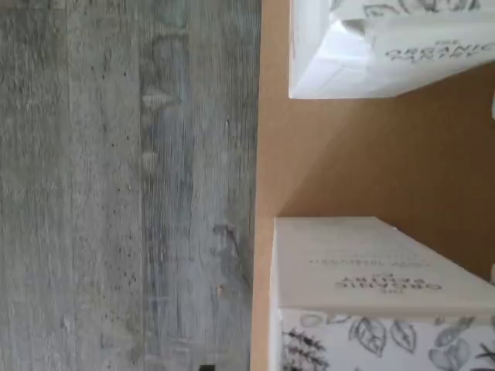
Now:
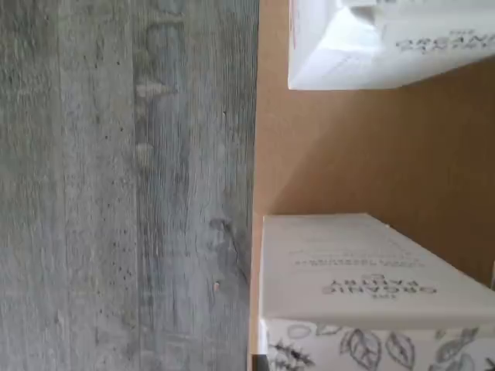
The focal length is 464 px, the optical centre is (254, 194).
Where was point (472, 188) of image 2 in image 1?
[468, 194]
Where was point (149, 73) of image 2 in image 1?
[155, 83]
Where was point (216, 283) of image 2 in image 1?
[219, 288]
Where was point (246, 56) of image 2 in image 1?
[248, 66]
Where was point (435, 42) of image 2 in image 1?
[422, 51]
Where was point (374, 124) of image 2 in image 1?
[372, 132]
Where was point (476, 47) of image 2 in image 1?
[461, 56]
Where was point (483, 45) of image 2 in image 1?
[468, 55]
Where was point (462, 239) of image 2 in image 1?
[459, 243]
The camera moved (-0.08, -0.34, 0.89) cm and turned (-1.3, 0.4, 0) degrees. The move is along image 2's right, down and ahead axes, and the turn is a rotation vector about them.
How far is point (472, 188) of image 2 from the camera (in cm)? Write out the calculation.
In image 1: (468, 194)
Lens distortion: small
Without the rotation = (468, 194) rotated by (1.3, -0.4, 0) degrees = (464, 183)
Shift in x = 464 - 472 = -8 px, too small to triangulate
Depth ~ 28.7 cm
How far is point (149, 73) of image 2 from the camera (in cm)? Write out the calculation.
In image 1: (155, 83)
Lens distortion: small
Without the rotation = (155, 83) rotated by (1.3, -0.4, 0) degrees = (151, 72)
Shift in x = 151 - 149 = 2 px, too small to triangulate
Depth ~ 35.5 cm
